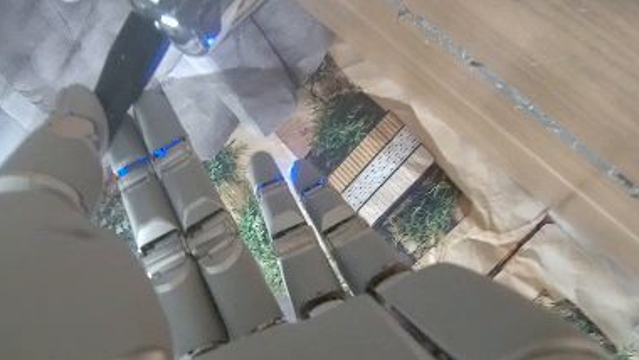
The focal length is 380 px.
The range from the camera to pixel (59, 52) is 0.628 m.
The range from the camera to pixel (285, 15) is 0.569 m.
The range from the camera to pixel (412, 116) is 0.547 m.
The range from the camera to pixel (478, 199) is 0.540 m.
